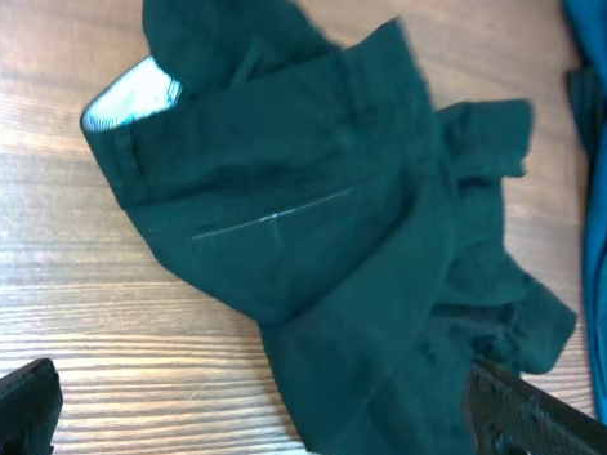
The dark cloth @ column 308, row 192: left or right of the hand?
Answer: right
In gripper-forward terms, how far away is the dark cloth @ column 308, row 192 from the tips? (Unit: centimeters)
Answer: approximately 22.4 cm
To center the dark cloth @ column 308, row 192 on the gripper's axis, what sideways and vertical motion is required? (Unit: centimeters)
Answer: 3.3 cm right, then 3.9 cm down
